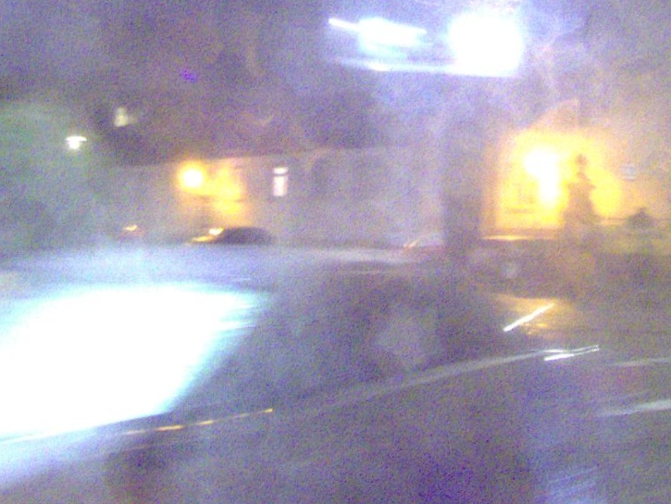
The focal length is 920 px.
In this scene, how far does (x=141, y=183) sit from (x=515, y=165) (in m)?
30.3

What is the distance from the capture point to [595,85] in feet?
118

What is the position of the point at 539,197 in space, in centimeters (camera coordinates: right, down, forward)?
(819, -212, 3771)

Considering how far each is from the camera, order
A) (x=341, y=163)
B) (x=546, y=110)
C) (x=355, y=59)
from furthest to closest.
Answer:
(x=341, y=163) > (x=546, y=110) > (x=355, y=59)

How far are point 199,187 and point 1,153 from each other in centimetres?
4574

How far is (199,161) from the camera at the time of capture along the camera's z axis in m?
55.4

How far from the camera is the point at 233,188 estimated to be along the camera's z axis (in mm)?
52811

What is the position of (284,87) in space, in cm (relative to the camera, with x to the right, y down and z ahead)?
(-302, -915, 5316)

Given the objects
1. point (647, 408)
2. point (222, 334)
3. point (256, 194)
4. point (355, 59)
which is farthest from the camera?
point (256, 194)

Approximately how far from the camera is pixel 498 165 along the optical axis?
39.1 m

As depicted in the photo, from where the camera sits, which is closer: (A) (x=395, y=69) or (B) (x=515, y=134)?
(A) (x=395, y=69)

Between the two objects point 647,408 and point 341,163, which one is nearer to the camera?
point 647,408

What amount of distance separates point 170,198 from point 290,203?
1188 cm

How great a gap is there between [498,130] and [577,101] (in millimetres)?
3642

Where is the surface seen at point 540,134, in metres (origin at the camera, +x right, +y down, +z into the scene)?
(8.20, -4.56, 37.69)

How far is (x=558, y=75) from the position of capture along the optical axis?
3710 cm

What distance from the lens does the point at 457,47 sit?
6.63m

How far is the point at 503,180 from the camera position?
38.9 metres

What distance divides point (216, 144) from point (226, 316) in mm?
52389

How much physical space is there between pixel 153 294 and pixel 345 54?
3.89m

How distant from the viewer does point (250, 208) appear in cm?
5160

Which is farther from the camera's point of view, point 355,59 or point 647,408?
point 647,408

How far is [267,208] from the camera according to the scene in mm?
50483
